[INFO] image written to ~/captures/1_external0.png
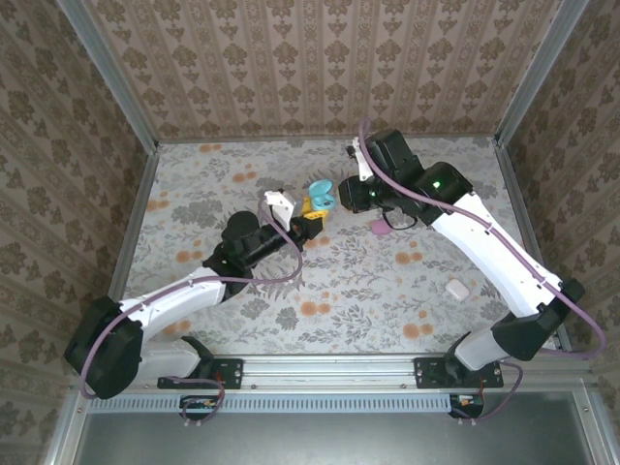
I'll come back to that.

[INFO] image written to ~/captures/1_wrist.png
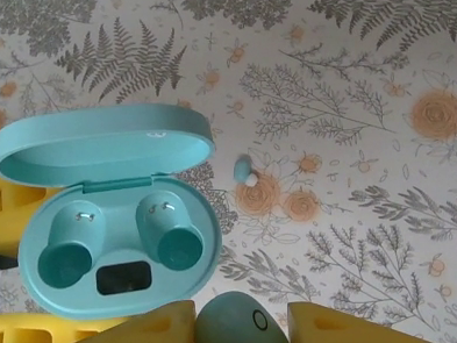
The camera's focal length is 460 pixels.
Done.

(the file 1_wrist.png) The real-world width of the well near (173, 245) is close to 1.3 cm.
